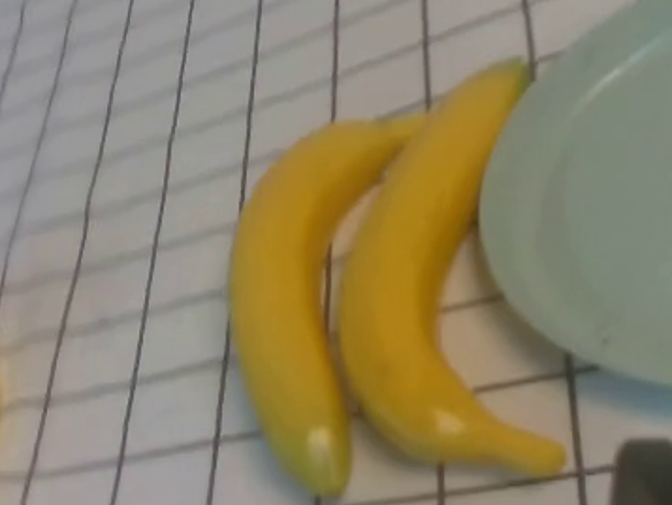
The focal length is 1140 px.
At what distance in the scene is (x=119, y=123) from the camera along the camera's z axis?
2.115 feet

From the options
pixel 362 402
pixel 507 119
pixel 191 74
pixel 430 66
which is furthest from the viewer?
pixel 191 74

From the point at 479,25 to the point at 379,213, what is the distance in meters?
0.14

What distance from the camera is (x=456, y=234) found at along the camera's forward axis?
0.45 metres

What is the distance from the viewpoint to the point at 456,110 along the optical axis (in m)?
0.47

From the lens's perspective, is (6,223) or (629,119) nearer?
(629,119)

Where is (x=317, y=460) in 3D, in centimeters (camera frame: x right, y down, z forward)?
(-0.7, 7.4, 40.2)

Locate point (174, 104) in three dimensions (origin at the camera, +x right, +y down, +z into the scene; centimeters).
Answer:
(-8.9, -8.1, 62.8)

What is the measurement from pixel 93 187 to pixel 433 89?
0.658ft

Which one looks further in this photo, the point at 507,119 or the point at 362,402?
the point at 507,119

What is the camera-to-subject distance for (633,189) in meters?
0.43

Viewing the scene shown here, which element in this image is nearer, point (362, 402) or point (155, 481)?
point (362, 402)

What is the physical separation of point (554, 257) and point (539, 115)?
6.4 cm

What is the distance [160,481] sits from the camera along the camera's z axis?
0.46m

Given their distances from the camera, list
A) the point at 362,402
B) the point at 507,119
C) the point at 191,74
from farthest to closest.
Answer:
1. the point at 191,74
2. the point at 507,119
3. the point at 362,402

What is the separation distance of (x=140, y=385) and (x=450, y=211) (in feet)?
0.53

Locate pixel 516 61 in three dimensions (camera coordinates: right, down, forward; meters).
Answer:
(0.074, -0.079, 0.484)

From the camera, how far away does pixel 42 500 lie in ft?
1.60

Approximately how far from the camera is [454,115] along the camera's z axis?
1.525 feet

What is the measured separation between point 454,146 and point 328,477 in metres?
0.14

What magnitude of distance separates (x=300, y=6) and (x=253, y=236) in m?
0.20

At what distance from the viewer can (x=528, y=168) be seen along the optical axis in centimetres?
45.6

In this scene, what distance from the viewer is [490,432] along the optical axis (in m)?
0.38
